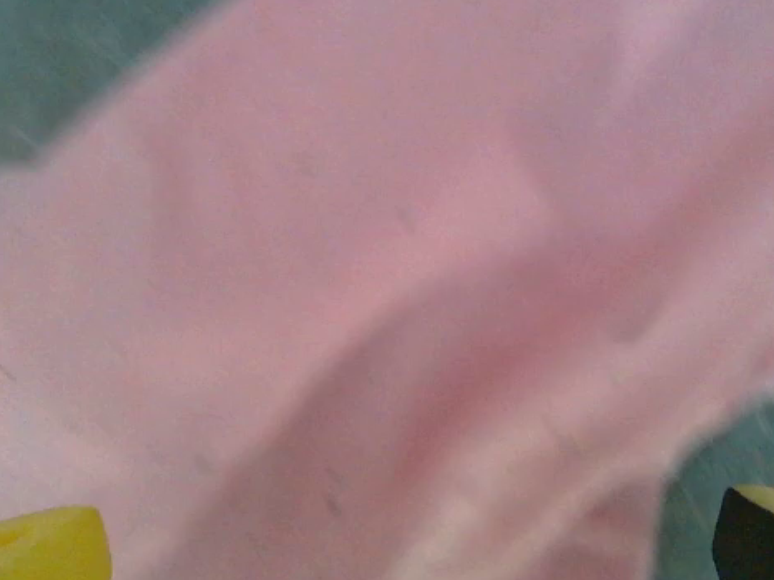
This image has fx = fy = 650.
Query: How much left-right adjustment before the fingers are lined up with the pink cloth located at (377, 304) in millimeters?
Result: left: 7 millimetres
Query: Distance the end effector must still advance to draw level with the pink cloth located at (377, 304) in millimeters?
Result: 60 millimetres
Query: For alignment with the pink cloth located at (377, 304), how much vertical motion in the tool frame does the gripper need in millimeters?
Result: up: 4 millimetres
